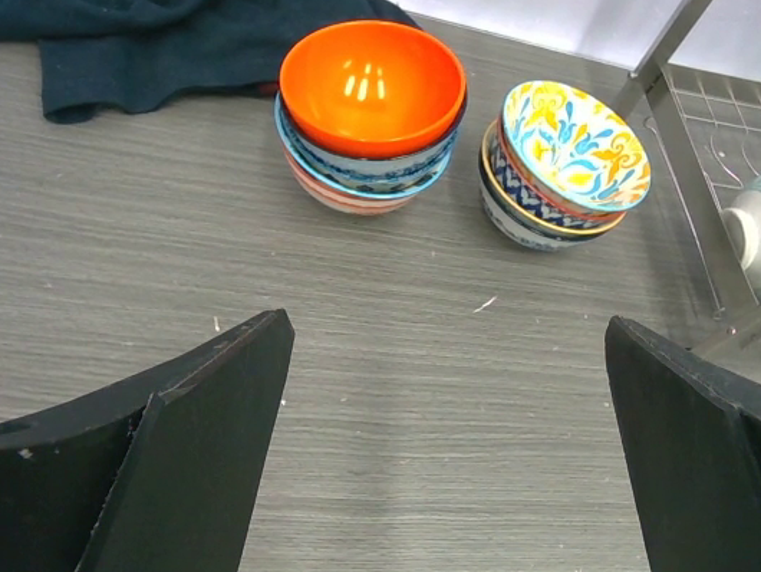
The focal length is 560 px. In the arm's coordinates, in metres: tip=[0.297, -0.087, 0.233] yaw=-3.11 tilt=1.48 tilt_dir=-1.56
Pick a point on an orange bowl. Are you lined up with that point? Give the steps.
Orange bowl: pixel (374, 88)
Spot straight below the gripper: (342, 497)
Error right in the image ~ -0.019 m (measured in the arm's xy plane; from this camera angle, the point appears right of the landing spot)
Error up in the image ~ 0.233 m
Image right, in the arm's axes = (cos(yaw), sin(yaw)) = (cos(-3.11), sin(-3.11)) = (-1.000, -0.032)
Image up, in the arm's axes = (-sin(yaw), cos(yaw)) = (0.032, -1.000)
Move = error right * image right + error up * image up = -0.019 * (-1.000, -0.032) + 0.233 * (0.032, -1.000) = (0.026, -0.232) m
Target = tip + move = (0.297, -0.087) + (0.026, -0.232) = (0.323, -0.319) m
Length of the move = sqrt(0.026**2 + (-0.232)**2) = 0.233 m
Lined up (within 0.02 m)? 0.233 >= 0.02, so no
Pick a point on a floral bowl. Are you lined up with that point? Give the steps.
Floral bowl: pixel (575, 148)
Spot straight below the gripper: (342, 497)
Error right in the image ~ 0.147 m
Error up in the image ~ 0.260 m
Image right, in the arm's axes = (cos(yaw), sin(yaw)) = (cos(-3.11), sin(-3.11)) = (-1.000, -0.032)
Image up, in the arm's axes = (-sin(yaw), cos(yaw)) = (0.032, -1.000)
Move = error right * image right + error up * image up = 0.147 * (-1.000, -0.032) + 0.260 * (0.032, -1.000) = (-0.139, -0.265) m
Target = tip + move = (0.297, -0.087) + (-0.139, -0.265) = (0.158, -0.352) m
Length of the move = sqrt((-0.139)**2 + (-0.265)**2) = 0.299 m
Lined up (within 0.02 m)? 0.299 >= 0.02, so no
